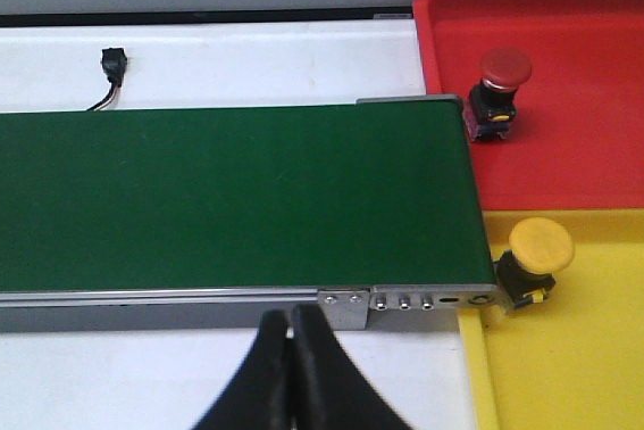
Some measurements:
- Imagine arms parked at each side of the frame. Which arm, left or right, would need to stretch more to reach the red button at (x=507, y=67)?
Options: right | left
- left
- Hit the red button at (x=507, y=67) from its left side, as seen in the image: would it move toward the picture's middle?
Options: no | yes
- no
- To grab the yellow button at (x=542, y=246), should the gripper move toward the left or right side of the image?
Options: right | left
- right
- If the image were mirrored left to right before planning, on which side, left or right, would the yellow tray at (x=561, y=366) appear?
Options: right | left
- left
